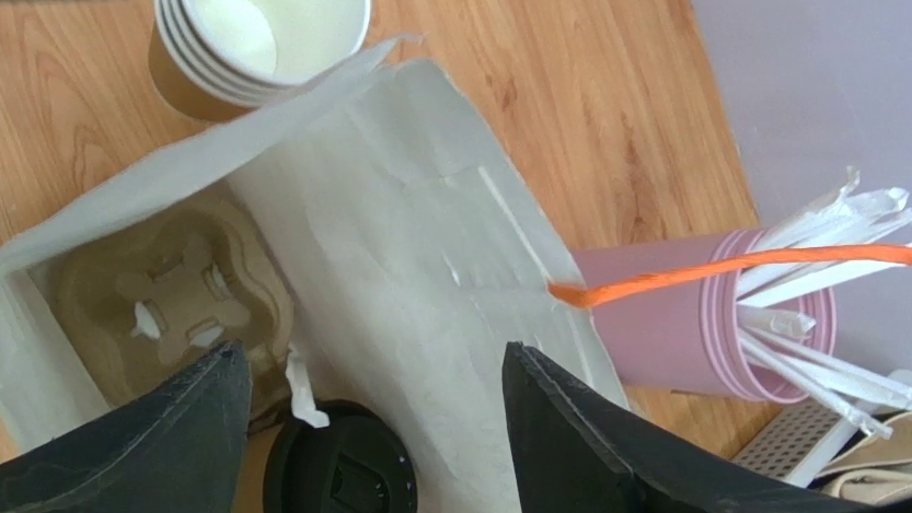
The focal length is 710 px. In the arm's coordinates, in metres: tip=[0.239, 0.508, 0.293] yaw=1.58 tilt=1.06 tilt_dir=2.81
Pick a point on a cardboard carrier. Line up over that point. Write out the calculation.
Cardboard carrier: at (165, 302)
Where the gripper would land: (134, 345)
Offset right in the image: about 0.016 m
Offset up in the image: about 0.023 m
Image right, in the arm's axes = (cos(yaw), sin(yaw)) = (cos(1.58), sin(1.58)) = (-0.009, 1.000)
Image up, in the arm's axes = (-sin(yaw), cos(yaw)) = (-1.000, -0.009)
Move = offset right * image right + offset up * image up = 0.016 * (-0.009, 1.000) + 0.023 * (-1.000, -0.009) = (-0.023, 0.016) m
New position = tip + move = (0.239, 0.508) + (-0.023, 0.016) = (0.216, 0.524) m
Length of the move = sqrt((-0.023)^2 + 0.016^2) = 0.028 m
Lined up already (within 0.02 m)? 0.028 >= 0.02, so no
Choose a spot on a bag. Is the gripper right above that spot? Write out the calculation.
Bag: at (412, 244)
Where the gripper would land: (134, 345)
Offset right in the image: about 0.058 m
Offset up in the image: about 0.035 m
Image right, in the arm's axes = (cos(yaw), sin(yaw)) = (cos(1.58), sin(1.58)) = (-0.009, 1.000)
Image up, in the arm's axes = (-sin(yaw), cos(yaw)) = (-1.000, -0.009)
Move = offset right * image right + offset up * image up = 0.058 * (-0.009, 1.000) + 0.035 * (-1.000, -0.009) = (-0.036, 0.058) m
New position = tip + move = (0.239, 0.508) + (-0.036, 0.058) = (0.203, 0.566) m
Length of the move = sqrt((-0.036)^2 + 0.058^2) = 0.068 m
Lined up (within 0.02 m)? 0.068 >= 0.02, so no
